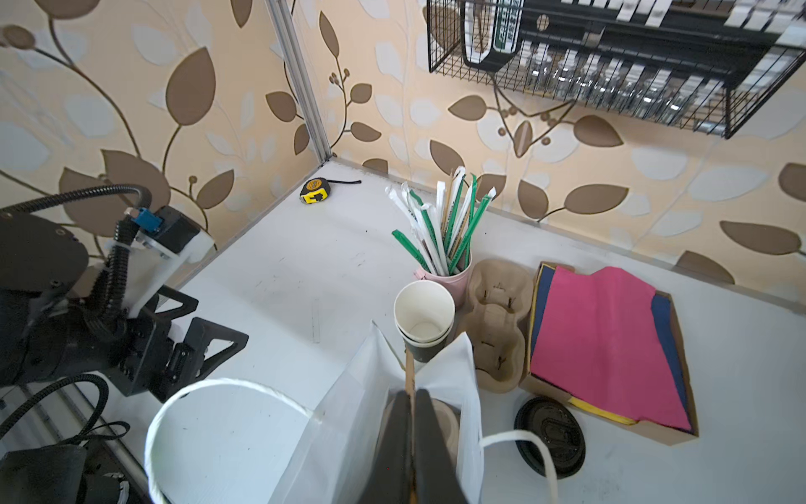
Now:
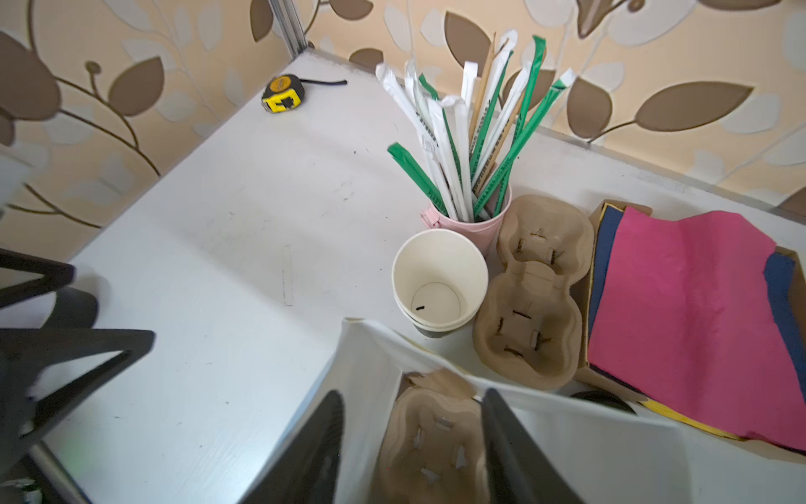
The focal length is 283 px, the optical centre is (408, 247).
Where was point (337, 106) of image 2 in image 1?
[354, 198]
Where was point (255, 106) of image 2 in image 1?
[294, 199]
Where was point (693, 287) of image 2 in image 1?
[600, 318]
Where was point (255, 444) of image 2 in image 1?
[291, 445]
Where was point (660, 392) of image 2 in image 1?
[580, 391]
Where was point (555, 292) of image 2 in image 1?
[507, 325]
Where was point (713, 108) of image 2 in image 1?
[611, 200]
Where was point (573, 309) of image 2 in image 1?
[519, 336]
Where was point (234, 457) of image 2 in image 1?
[275, 455]
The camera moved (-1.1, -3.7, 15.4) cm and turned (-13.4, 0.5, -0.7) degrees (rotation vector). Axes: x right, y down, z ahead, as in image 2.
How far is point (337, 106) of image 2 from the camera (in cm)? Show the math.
Same point in image 1: (354, 198)
Lens distortion: small, but non-square pixels can throw off triangulation
Depth by eye ≈ 56.6 cm
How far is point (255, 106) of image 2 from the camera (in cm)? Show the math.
Same point in image 1: (294, 199)
Lens distortion: small, but non-square pixels can throw off triangulation
Depth by eye ≈ 58.2 cm
